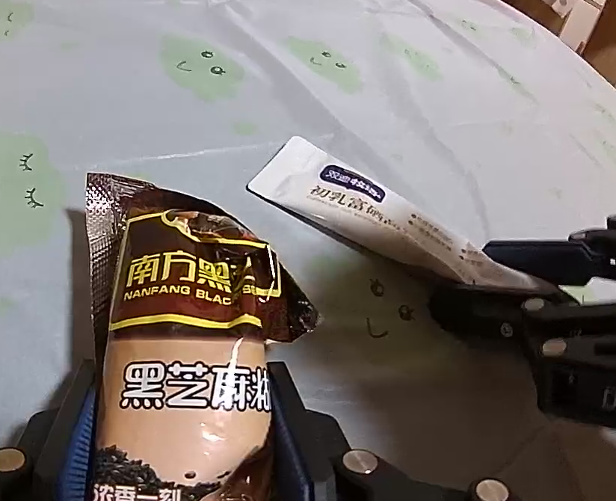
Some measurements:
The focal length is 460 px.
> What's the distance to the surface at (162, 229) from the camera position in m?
0.121 m
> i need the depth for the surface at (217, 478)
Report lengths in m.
0.089 m
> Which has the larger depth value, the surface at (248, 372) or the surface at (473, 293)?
the surface at (473, 293)
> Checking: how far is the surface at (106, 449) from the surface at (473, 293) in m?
0.135 m
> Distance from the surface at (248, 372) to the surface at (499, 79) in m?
0.396 m
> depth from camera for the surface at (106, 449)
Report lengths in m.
0.085 m
